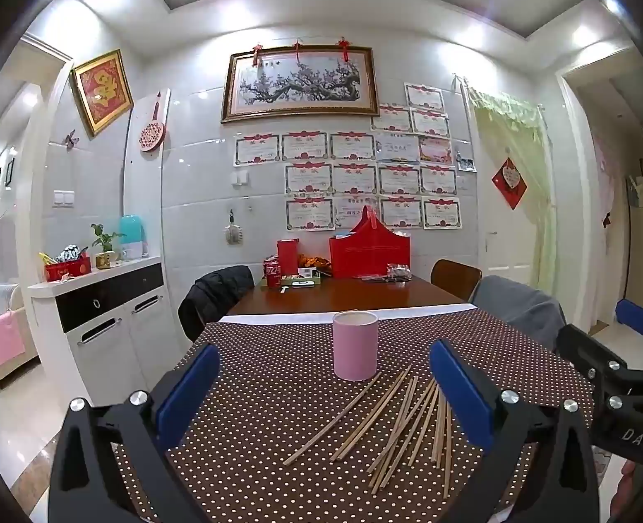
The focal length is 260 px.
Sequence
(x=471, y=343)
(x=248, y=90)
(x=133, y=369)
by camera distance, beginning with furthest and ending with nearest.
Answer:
(x=248, y=90), (x=133, y=369), (x=471, y=343)

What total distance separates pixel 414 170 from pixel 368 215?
0.478 m

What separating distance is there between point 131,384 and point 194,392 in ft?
4.636

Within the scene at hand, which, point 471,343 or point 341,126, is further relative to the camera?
point 341,126

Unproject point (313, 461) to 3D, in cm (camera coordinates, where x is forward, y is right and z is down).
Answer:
(23.2, -1.0, 23.3)

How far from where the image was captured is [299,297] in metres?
0.968

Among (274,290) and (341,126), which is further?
(341,126)

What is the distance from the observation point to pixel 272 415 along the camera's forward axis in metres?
0.320

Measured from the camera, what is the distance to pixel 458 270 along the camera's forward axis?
1.150 m

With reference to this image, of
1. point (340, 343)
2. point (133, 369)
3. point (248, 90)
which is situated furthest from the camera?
point (248, 90)

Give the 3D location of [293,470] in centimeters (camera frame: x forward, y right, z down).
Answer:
(21.8, -3.3, 23.7)

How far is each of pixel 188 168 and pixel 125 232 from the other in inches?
22.62

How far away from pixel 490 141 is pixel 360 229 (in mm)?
1364

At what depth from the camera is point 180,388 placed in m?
0.073

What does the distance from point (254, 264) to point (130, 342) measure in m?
0.865

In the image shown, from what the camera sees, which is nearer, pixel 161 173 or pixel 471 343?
pixel 471 343

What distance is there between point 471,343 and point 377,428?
0.341 meters

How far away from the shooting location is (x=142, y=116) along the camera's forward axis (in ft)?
4.176

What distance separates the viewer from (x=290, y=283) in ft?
3.921

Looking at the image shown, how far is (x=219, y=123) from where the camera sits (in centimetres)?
135.9

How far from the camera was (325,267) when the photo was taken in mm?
1366

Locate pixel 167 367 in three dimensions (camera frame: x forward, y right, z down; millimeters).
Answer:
(1330, -1000, 675)

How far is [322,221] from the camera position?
1460mm
